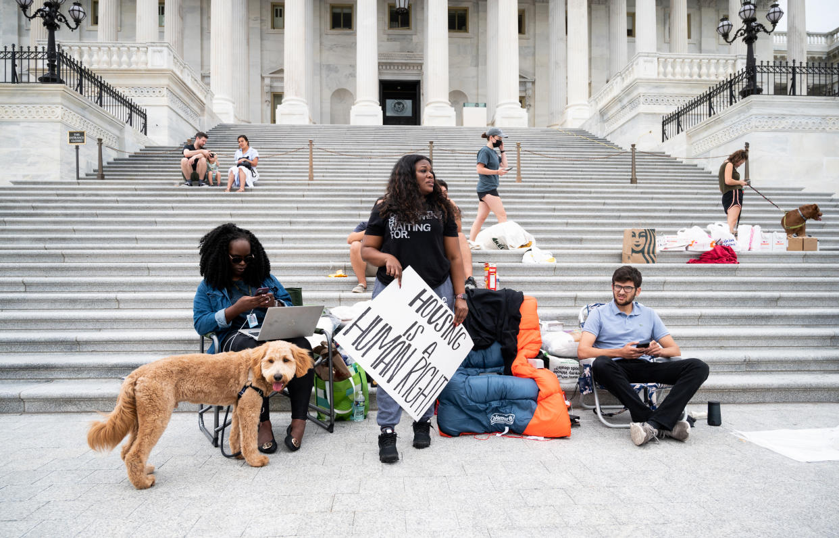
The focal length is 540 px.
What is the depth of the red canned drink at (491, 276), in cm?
623.8
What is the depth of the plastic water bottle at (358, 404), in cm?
474.2
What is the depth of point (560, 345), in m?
5.062
